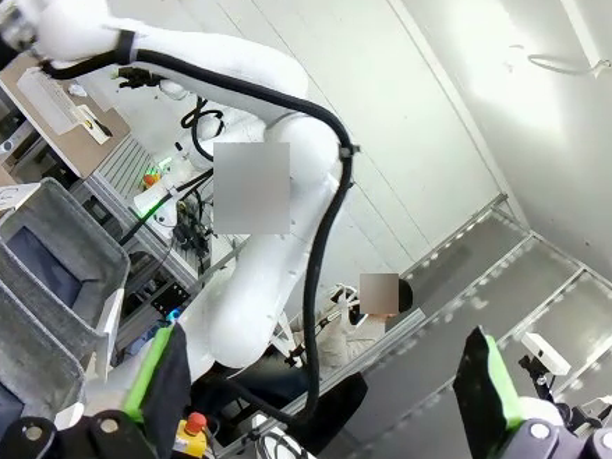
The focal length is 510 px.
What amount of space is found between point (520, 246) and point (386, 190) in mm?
1136

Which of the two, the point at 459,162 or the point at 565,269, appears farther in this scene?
the point at 459,162

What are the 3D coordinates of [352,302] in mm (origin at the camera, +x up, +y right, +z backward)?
(-291, 186, -2014)

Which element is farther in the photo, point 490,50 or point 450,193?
point 450,193

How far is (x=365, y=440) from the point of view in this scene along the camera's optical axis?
9.605 ft

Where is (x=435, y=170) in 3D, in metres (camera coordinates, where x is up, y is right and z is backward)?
(0.467, 1.045, -3.966)

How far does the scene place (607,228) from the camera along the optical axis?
2984 mm

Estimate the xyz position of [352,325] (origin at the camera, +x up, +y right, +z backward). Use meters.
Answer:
(-0.387, 0.186, -2.009)

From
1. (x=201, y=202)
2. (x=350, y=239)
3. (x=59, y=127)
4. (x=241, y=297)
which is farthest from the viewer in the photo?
(x=350, y=239)

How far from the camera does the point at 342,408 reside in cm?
271.1

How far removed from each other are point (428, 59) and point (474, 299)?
1832 millimetres

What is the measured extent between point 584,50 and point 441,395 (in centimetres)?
214.5

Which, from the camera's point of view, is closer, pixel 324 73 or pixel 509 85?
pixel 509 85

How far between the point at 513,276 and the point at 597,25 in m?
1.92

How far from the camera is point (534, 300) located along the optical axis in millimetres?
3190

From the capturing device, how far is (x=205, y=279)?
2.03 meters

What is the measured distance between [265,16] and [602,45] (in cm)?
219.8

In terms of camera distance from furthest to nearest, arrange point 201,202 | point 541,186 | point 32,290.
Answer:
point 541,186 → point 201,202 → point 32,290

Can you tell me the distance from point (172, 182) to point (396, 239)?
2.36 meters

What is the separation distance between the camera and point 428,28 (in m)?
3.50

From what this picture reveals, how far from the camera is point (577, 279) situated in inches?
121.27

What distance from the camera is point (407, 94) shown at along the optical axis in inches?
146.28

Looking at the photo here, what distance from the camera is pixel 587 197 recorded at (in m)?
3.03
